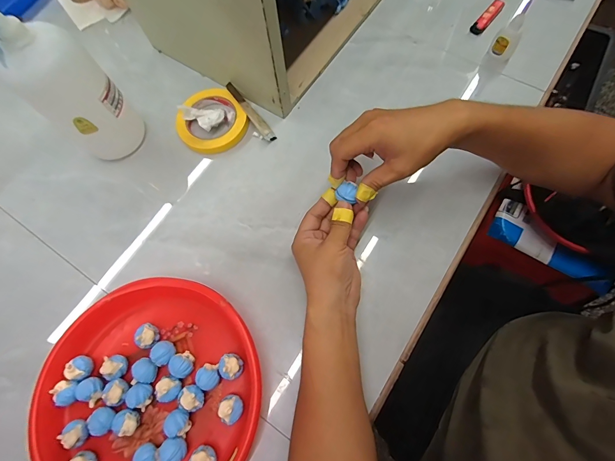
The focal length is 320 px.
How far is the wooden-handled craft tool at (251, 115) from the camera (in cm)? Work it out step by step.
Edges: (228, 82), (272, 141)
Physical size parallel to the image plane ~ 11.3 cm
Apparent size = sqrt((272 - 228)**2 + (141 - 82)**2) = 74 px
Distance from the camera = focal length * physical size / apparent size = 320 * 11.3 / 74 = 48.9 cm
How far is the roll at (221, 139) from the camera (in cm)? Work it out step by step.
Edges: (175, 120), (249, 120)
Physical size parallel to the image plane ~ 11.4 cm
Apparent size = 249 - 175 = 74 px
Distance from the camera = focal length * physical size / apparent size = 320 * 11.4 / 74 = 49.3 cm
